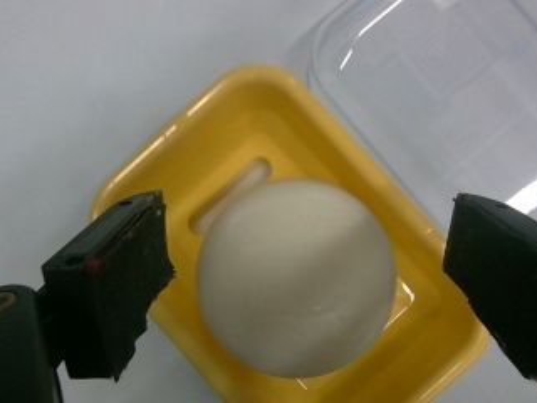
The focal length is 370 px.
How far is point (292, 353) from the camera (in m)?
0.115
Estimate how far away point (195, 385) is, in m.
0.160
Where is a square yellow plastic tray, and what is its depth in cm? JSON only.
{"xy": [257, 120], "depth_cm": 14.8}
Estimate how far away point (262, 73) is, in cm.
12.6
